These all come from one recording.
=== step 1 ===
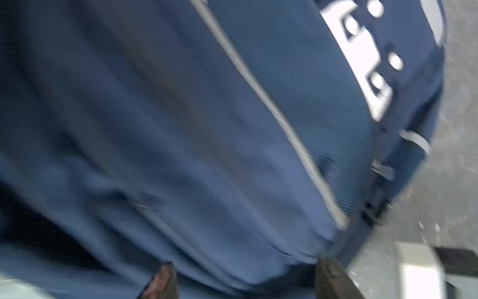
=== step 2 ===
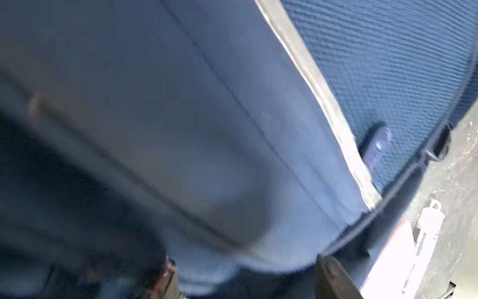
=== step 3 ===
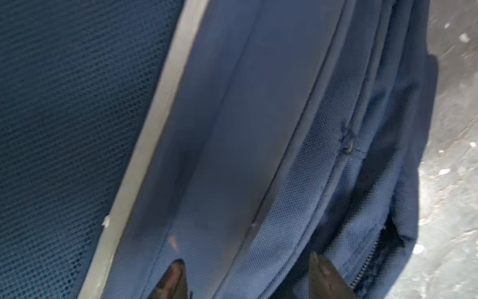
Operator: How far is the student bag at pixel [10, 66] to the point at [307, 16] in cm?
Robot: 11.6 centimetres
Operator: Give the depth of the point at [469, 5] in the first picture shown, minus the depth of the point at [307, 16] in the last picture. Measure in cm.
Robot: 38.0 centimetres
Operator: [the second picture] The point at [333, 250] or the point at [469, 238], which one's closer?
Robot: the point at [333, 250]
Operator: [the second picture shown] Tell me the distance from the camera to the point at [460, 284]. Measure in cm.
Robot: 66.8 centimetres
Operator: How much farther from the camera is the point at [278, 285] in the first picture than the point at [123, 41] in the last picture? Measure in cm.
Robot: 11.4 centimetres
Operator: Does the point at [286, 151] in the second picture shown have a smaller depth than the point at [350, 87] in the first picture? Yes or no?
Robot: yes
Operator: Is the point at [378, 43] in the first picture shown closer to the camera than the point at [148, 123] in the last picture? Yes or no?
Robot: no
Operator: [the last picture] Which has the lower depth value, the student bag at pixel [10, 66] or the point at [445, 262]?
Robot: the student bag at pixel [10, 66]
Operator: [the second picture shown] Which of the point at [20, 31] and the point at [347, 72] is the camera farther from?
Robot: the point at [347, 72]
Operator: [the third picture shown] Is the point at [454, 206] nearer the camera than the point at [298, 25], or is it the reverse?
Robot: the point at [298, 25]
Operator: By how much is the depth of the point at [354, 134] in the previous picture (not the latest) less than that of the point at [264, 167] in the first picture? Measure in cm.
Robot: 7.8 centimetres
